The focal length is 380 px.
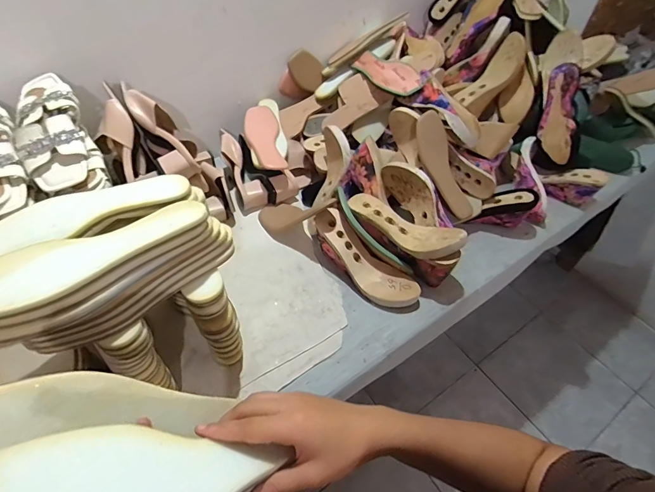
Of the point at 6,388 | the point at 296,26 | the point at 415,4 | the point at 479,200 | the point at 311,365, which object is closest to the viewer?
the point at 6,388

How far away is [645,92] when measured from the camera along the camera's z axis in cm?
98.0

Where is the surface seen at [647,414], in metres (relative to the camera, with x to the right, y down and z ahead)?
(1.059, 0.558, 1.260)

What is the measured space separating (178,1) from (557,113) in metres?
0.859

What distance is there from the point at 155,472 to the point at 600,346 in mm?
1629

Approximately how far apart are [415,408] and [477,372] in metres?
0.257

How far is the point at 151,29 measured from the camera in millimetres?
807

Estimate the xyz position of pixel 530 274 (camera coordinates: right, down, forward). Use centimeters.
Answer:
(84.1, 11.9, 157.5)

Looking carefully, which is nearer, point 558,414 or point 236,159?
point 236,159

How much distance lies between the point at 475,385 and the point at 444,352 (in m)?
0.145

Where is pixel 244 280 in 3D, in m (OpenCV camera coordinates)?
(-0.165, 0.069, 0.758)

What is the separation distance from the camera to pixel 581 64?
3.137 feet

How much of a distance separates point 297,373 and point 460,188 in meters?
0.520

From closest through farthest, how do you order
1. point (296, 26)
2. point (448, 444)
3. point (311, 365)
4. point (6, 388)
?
point (6, 388), point (448, 444), point (311, 365), point (296, 26)

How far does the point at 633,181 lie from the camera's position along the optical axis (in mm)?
1027

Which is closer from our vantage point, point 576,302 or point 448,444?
point 448,444

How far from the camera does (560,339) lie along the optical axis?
4.668 ft

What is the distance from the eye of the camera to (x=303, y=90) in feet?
3.313

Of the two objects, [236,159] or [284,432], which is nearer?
[284,432]

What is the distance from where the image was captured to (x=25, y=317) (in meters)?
0.352

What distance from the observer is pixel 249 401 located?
0.320 metres

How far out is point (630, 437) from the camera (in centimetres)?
123.5

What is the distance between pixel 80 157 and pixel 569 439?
1.556 m
